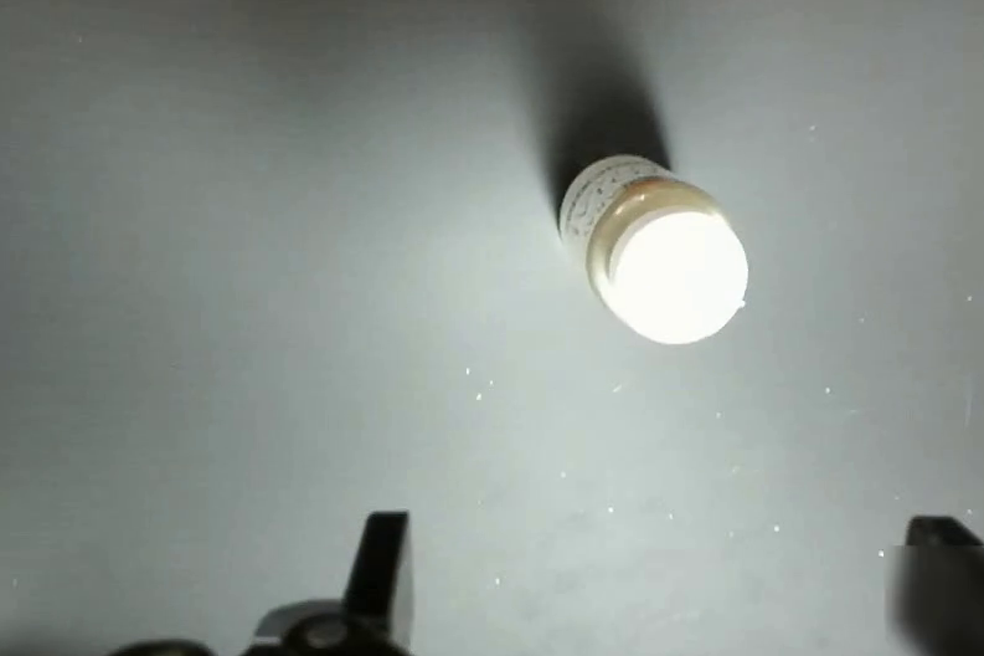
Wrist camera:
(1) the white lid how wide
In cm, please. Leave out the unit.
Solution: 4.2
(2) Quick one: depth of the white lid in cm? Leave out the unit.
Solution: 27.9
